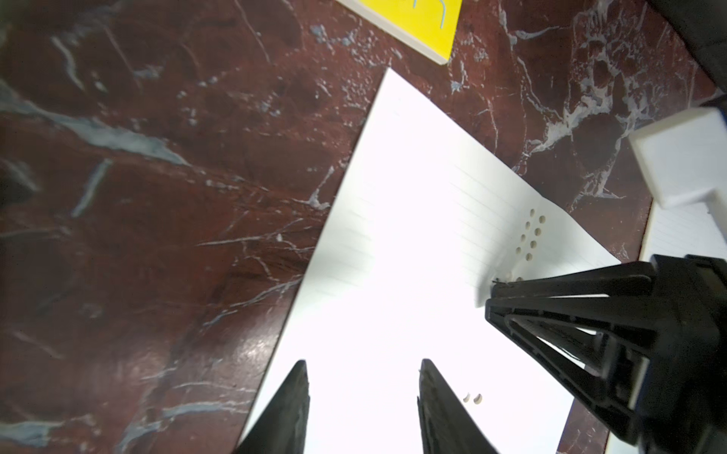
Q: closer one? pixel (345, 238) / pixel (152, 213)
A: Pixel (152, 213).
Q: What distance separates pixel (442, 67) from the camera in millimetres?
A: Estimated at 144 millimetres.
Q: Quick one: pixel (153, 247) or pixel (404, 16), which is farther out from the camera?
A: Farther: pixel (404, 16)
Q: Quick one: depth of pixel (180, 358) in millimetres?
A: Close to 106 millimetres.
Q: the depth at pixel (662, 34) in millimetres?
A: Depth: 240 millimetres.
